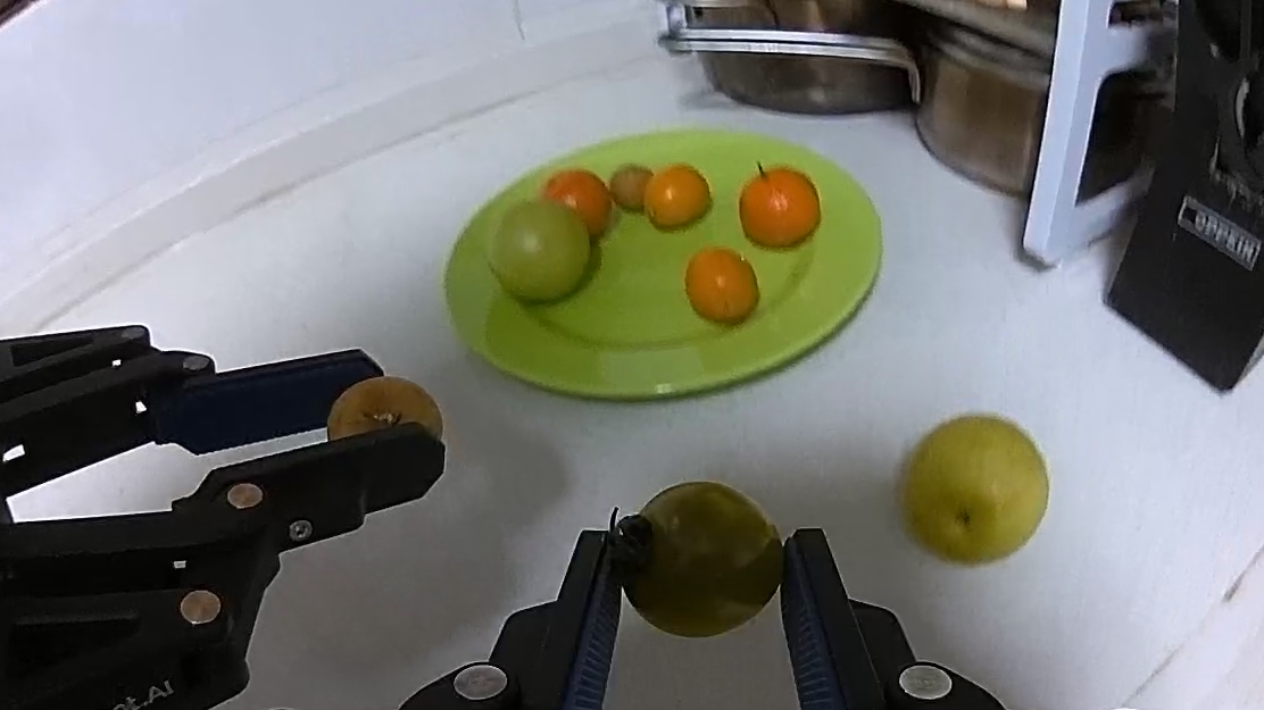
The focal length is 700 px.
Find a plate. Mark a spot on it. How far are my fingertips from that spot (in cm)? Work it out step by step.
Where the fingertips would meet: at (706, 550), depth ~ 12.9 cm
Plate: at (623, 335), depth ~ 31.7 cm
Forward = object depth - fingertip depth = 31.7 - 12.9 = 18.8 cm
Right of the fingertips ~ -3.6 cm
Down from the fingertips ~ -4.6 cm
Distance = sqrt(forward**2 + right**2 + down**2) = sqrt(18.8**2 + (-3.6)**2 + (-4.6)**2) = 19.7 cm
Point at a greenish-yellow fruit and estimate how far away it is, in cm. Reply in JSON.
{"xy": [712, 571], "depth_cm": 11.0}
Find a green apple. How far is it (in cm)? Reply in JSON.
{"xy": [976, 479], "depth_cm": 20.2}
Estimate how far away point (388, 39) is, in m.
0.479
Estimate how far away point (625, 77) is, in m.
0.558
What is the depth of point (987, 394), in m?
0.279
